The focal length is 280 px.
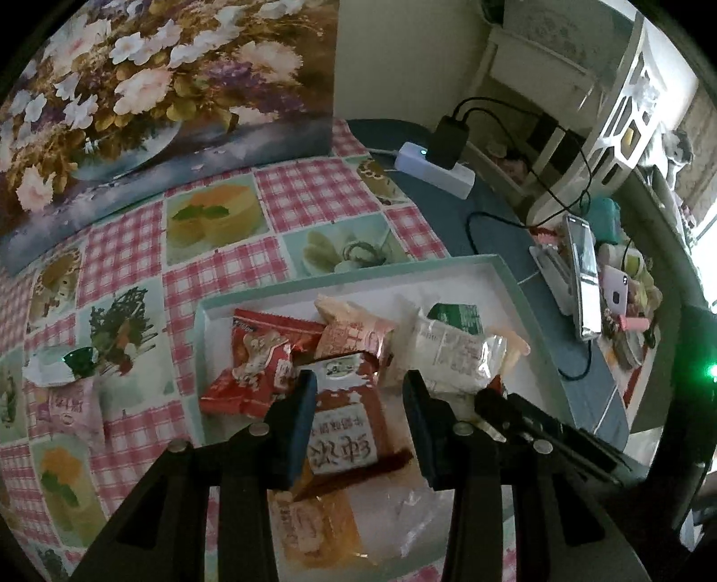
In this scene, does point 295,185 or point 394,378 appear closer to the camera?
point 394,378

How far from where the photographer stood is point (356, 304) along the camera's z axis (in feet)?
0.75

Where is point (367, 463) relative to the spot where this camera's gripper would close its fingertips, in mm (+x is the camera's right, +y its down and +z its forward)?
(5, 34, -24)

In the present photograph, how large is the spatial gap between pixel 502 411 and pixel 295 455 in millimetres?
118

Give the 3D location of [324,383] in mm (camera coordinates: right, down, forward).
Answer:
(-16, 38, 132)

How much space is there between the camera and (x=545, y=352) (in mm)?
219

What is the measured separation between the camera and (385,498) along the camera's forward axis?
6.40 inches

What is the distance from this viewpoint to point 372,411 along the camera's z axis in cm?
12.2

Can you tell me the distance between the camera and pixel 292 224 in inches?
10.47

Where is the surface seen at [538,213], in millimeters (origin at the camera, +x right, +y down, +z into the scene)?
(283, -146, 341)

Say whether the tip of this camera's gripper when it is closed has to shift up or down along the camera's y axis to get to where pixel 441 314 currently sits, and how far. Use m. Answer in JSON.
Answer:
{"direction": "up", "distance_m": 0.029}

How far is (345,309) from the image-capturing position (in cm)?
19.8

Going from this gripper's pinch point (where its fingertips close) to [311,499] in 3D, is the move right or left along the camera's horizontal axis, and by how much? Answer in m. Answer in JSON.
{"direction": "left", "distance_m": 0.023}

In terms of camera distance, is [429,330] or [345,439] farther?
[429,330]

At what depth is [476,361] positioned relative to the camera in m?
0.18

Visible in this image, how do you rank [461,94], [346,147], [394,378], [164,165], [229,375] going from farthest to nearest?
[461,94] > [346,147] > [164,165] > [394,378] > [229,375]

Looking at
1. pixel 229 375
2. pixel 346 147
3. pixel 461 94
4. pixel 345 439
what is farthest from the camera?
pixel 461 94

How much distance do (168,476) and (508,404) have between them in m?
0.16

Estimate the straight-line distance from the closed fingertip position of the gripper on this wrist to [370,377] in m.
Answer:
0.01

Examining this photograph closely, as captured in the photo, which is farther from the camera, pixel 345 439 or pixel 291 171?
pixel 291 171

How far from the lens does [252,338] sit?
17.2 centimetres

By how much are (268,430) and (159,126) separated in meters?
0.34

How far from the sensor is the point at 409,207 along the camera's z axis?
0.31m

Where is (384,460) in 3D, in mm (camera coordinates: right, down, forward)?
(12, 67, 107)

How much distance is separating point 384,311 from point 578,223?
0.977 ft

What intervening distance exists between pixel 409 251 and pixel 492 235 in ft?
0.45

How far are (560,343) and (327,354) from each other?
0.27m
